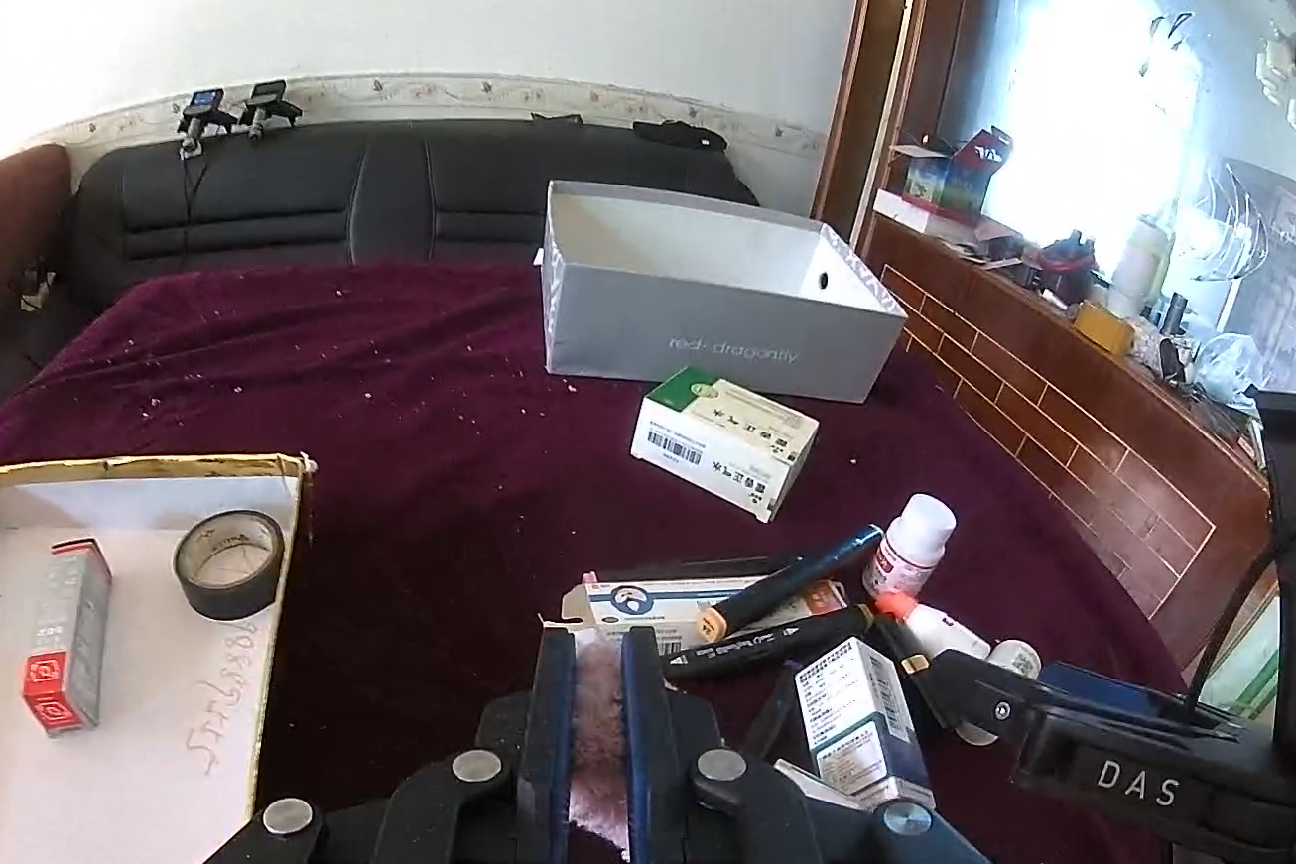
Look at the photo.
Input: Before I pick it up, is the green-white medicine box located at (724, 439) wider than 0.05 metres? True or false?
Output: True.
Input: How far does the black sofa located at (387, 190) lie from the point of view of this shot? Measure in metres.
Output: 1.214
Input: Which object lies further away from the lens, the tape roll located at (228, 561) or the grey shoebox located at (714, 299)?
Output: grey shoebox
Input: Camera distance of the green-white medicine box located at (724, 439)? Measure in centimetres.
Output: 34.7
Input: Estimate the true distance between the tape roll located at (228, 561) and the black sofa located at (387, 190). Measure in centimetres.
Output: 122.9
